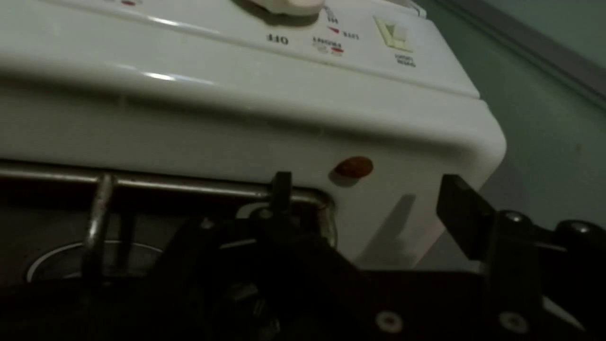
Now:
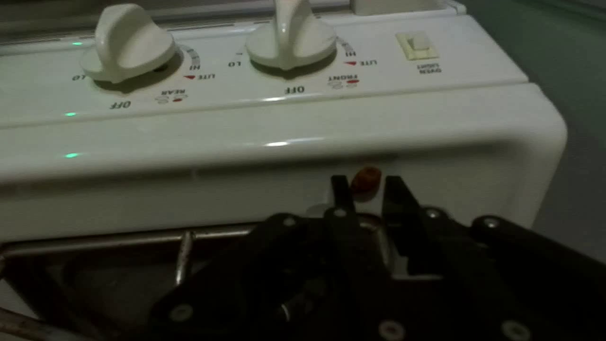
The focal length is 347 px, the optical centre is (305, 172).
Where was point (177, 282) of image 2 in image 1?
[90, 236]
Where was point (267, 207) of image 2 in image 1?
[220, 164]
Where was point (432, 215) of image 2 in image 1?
on the gripper
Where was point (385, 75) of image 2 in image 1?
[367, 53]
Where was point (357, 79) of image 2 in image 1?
[341, 49]
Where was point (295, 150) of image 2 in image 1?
[278, 107]
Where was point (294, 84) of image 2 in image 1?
[277, 32]
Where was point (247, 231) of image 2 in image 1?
[189, 187]
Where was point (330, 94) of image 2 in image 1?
[315, 56]
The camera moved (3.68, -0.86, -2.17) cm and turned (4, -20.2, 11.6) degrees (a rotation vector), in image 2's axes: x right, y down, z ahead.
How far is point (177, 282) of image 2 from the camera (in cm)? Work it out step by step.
Same point in image 1: (90, 236)
Lens distortion: small
With the camera's turn undone = (90, 236) rotated by (-4, 20.2, -11.6) degrees = (248, 278)
Shift in x = 248 - 177 = 71 px
Pixels from centre = 248 - 305 = -57 px
Depth = (focal length * move right - pixels from centre * move ahead) / shift = (347 * 3.68 - (-57) * (-2.17)) / 71 = (1276.96 - 123.69) / 71 = 1153.27 / 71 = 16.2 cm
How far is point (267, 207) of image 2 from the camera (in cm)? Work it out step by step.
Same point in image 1: (220, 164)
Lens distortion: small
With the camera's turn undone = (220, 164) rotated by (-4, 20.2, -11.6) degrees = (346, 193)
Shift in x = 346 - 267 = 79 px
Pixels from centre = 346 - 305 = 41 px
Depth = (focal length * move right - pixels from centre * move ahead) / shift = (347 * 3.68 - 41 * (-2.17)) / 79 = (1276.96 - (-88.97)) / 79 = 1365.93 / 79 = 17.3 cm
